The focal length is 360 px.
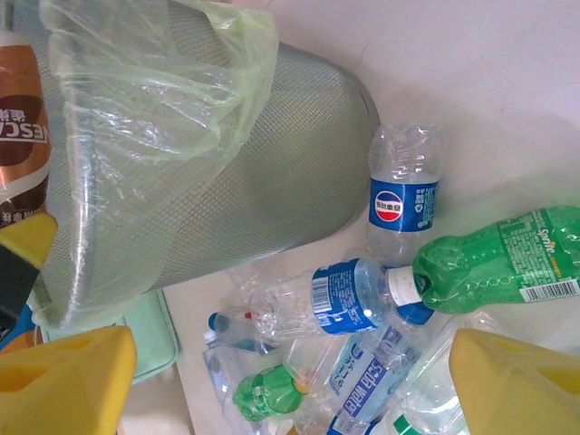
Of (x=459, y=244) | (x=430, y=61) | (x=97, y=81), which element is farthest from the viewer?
(x=430, y=61)

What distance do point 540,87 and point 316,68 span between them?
0.180 meters

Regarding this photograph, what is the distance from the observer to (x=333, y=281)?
0.311 metres

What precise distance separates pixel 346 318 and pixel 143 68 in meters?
0.237

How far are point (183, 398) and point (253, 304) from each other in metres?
0.615

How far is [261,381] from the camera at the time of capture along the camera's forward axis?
468 mm

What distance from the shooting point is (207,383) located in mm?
698

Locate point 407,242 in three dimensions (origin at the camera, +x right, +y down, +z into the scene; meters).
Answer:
(0.103, 0.021, 0.307)

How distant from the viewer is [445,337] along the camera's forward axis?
11.84 inches

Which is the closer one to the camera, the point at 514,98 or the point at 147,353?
the point at 514,98

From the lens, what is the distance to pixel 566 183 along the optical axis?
0.259 m

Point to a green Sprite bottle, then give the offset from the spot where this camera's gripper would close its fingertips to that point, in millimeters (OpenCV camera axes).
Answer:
(498,267), offset (143, 1, 148)

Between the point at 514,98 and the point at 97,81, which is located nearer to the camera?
the point at 97,81

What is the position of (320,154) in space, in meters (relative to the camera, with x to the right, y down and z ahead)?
(0.027, -0.053, 0.299)

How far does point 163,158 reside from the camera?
0.602 ft

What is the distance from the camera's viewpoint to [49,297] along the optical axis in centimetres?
29.2

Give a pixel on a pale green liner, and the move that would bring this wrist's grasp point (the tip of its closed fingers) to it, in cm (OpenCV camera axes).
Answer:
(154, 72), offset (-6.6, -10.3, 7.6)

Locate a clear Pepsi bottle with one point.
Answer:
[405,195]

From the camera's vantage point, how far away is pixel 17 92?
9.13 inches

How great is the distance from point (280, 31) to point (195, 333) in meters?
0.564
